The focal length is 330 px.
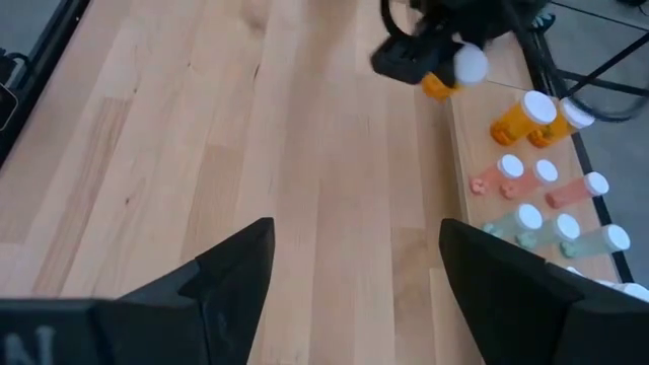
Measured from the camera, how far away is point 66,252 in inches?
12.52

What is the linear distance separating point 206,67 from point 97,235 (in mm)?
246

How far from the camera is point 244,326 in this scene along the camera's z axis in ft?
0.278

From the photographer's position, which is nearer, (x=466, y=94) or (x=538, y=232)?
(x=538, y=232)

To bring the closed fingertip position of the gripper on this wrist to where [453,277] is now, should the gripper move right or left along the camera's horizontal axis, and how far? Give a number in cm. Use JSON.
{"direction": "right", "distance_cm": 2.8}

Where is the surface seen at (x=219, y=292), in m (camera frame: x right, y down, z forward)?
(-0.021, 0.023, 0.068)

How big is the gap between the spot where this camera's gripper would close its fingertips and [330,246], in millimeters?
279

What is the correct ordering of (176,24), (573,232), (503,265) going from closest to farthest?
(503,265)
(573,232)
(176,24)

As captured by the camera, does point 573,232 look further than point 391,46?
Yes

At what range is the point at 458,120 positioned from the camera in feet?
1.490

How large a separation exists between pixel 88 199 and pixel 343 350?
12.10 inches

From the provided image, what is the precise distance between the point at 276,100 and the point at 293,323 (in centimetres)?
28.0

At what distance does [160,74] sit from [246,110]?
11.8 centimetres

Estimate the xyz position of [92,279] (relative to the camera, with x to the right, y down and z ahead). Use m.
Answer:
(-0.220, 0.093, 0.314)

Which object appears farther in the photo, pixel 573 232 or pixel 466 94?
pixel 466 94

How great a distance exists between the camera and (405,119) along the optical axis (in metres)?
0.490

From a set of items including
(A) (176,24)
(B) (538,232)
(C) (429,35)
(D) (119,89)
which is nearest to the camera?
(C) (429,35)

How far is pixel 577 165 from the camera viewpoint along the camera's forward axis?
469 millimetres

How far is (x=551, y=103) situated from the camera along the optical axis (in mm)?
404

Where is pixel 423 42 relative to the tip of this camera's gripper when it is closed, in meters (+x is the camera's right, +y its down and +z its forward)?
(0.075, -0.139, 0.173)

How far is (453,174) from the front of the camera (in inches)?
18.46

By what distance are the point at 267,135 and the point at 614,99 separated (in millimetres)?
2595

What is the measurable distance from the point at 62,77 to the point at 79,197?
159mm

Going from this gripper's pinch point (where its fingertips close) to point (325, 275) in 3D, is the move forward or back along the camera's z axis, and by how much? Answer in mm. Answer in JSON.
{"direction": "forward", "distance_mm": 259}

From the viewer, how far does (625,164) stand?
1.837 meters

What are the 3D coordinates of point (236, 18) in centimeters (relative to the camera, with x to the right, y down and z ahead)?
(-12.8, -24.4, 49.2)

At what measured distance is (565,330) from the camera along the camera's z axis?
0.060 metres
